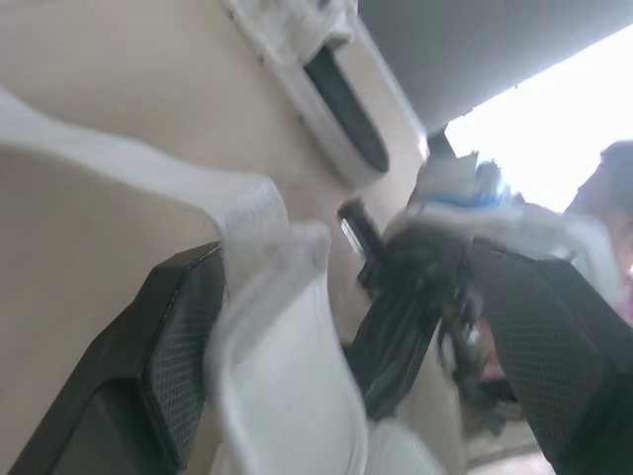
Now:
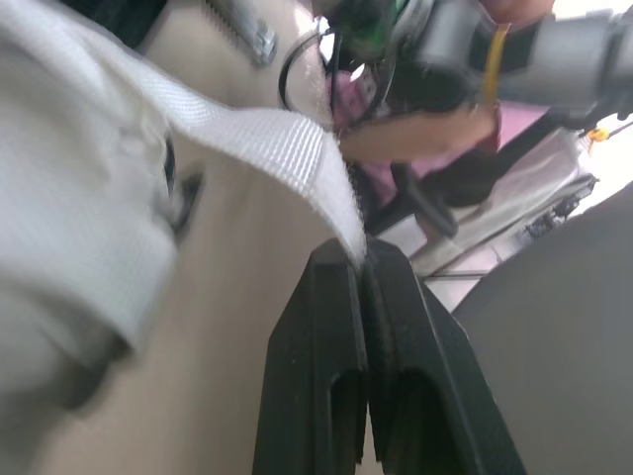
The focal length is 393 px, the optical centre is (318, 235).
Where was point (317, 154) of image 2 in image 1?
moved
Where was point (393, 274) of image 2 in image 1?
on the gripper
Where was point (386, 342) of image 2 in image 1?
on the gripper
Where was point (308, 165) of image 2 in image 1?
moved
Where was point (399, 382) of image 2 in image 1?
on the gripper
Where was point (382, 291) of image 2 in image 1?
on the gripper
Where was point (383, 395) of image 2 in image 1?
on the gripper
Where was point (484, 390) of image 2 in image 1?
on the gripper
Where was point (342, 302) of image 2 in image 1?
on the gripper
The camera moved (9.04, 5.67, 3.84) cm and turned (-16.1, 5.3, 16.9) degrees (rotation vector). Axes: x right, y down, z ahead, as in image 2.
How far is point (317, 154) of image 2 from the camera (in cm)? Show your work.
Match in image 1: it moved, so can't triangulate
Estimated depth: about 7.7 cm
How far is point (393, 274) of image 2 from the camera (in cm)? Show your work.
Match in image 1: it moves with the camera, so can't triangulate
Estimated depth: about 7.0 cm
